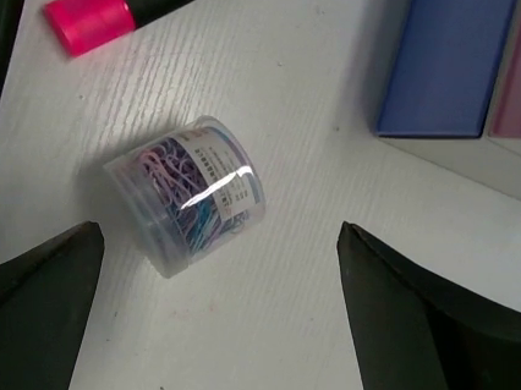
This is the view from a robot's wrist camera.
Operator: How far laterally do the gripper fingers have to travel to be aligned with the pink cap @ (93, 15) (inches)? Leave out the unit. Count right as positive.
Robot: -2.4
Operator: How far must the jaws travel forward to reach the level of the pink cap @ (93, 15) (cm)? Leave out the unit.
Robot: 11.2
